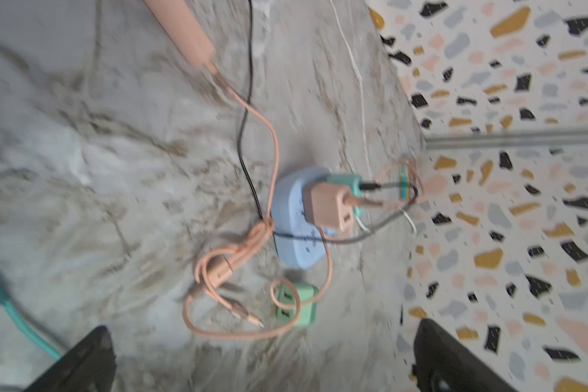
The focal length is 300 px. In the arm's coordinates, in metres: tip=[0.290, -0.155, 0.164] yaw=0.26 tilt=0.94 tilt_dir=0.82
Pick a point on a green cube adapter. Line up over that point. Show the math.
Green cube adapter: at (307, 289)
Where the gripper would land: (84, 250)
Gap right in the image ≈ 0.222 m
Gap up in the image ≈ -0.084 m
Image right, in the arm's axes = (cos(yaw), sin(yaw)) = (cos(0.26), sin(0.26)) = (0.966, 0.257)
Image up, in the arm's axes = (-sin(yaw), cos(yaw)) = (-0.257, 0.966)
Move = gap right × image right + gap up × image up = 0.222 × (0.966, 0.257) + (-0.084) × (-0.257, 0.966) = (0.236, -0.024) m
Goal = tip + move = (0.290, -0.155) + (0.236, -0.024) = (0.526, -0.179) m
Distance to move = √(0.236² + (-0.024)²) = 0.237 m
Lined up to begin with (within 0.02 m)? 0.237 ≥ 0.02, so no
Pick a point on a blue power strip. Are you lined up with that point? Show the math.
Blue power strip: at (298, 252)
Where the gripper would land: (84, 250)
Gap right in the image ≈ 0.202 m
Gap up in the image ≈ -0.039 m
Image right, in the arm's axes = (cos(yaw), sin(yaw)) = (cos(0.26), sin(0.26)) = (0.966, 0.257)
Image up, in the arm's axes = (-sin(yaw), cos(yaw)) = (-0.257, 0.966)
Move = gap right × image right + gap up × image up = 0.202 × (0.966, 0.257) + (-0.039) × (-0.257, 0.966) = (0.205, 0.014) m
Goal = tip + move = (0.290, -0.155) + (0.205, 0.014) = (0.495, -0.141) m
Distance to move = √(0.205² + 0.014²) = 0.205 m
Lined up (within 0.02 m)? 0.205 ≥ 0.02, so no
